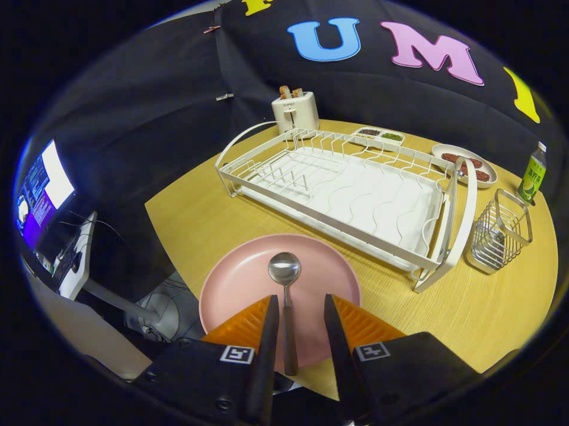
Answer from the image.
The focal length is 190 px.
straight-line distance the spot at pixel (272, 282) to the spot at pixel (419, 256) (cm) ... 18
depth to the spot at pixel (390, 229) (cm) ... 26
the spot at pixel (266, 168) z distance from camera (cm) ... 48
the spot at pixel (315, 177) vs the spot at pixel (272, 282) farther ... spot at pixel (315, 177)
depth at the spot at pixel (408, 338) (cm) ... 6
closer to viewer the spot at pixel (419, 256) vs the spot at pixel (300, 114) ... spot at pixel (419, 256)
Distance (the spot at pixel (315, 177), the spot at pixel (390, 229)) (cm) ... 21
